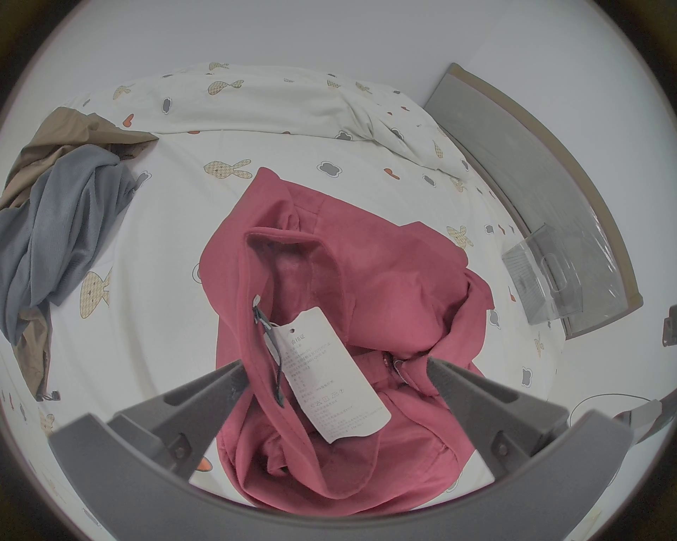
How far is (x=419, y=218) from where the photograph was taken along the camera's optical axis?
12.73 inches

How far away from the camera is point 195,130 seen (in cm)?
26.6

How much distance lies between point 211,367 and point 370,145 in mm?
532

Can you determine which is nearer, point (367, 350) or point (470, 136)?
point (367, 350)

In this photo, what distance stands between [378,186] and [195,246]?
1.037ft

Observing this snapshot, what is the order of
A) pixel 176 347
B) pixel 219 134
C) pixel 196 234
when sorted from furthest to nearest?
pixel 219 134, pixel 196 234, pixel 176 347

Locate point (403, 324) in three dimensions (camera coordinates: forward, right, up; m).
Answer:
(0.146, 0.055, -0.045)

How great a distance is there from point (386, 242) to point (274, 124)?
0.376 metres

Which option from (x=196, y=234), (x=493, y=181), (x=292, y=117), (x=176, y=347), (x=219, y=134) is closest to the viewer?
(x=176, y=347)

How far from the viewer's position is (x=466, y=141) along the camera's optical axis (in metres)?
0.718

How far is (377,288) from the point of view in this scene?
161 mm

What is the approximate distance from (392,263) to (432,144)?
0.472 metres

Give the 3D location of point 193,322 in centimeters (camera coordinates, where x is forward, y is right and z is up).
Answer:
(14.7, -14.3, -5.0)

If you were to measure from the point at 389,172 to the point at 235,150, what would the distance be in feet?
1.036

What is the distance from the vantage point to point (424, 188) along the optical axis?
1.272ft

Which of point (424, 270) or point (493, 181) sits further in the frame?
point (493, 181)

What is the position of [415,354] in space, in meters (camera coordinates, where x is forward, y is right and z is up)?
(0.148, 0.069, -0.075)

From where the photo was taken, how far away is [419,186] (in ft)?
1.263

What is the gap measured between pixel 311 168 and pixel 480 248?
0.407 meters

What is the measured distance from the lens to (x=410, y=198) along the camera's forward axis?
13.65 inches

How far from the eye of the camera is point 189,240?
17.7 centimetres

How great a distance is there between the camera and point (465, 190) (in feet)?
1.611

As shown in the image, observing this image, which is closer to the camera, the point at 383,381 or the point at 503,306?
the point at 383,381
